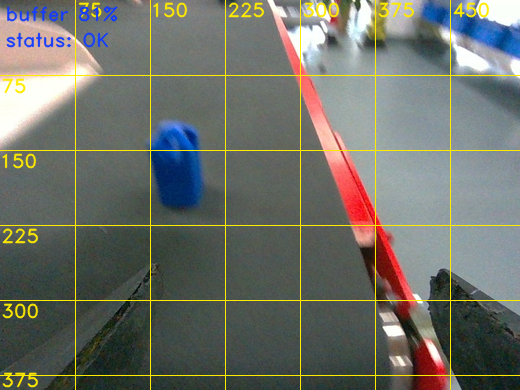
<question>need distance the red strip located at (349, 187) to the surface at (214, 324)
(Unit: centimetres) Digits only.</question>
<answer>26.5</answer>
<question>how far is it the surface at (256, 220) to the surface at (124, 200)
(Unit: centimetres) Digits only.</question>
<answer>16.7</answer>
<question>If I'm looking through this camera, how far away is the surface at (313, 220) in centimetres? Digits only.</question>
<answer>38.8</answer>
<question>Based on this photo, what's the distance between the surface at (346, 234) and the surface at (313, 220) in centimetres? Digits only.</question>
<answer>4.2</answer>
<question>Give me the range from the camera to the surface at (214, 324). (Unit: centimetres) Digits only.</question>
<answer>28.6</answer>
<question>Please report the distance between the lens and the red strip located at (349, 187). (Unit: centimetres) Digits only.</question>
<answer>45.2</answer>
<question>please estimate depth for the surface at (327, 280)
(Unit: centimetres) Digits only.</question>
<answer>32.3</answer>
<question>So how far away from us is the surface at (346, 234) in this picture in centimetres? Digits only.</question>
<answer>37.1</answer>
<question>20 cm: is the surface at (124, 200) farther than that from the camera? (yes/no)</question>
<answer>Yes.</answer>
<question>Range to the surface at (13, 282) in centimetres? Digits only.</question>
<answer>30.9</answer>
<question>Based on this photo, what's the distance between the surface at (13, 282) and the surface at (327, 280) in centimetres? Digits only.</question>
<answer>30.4</answer>
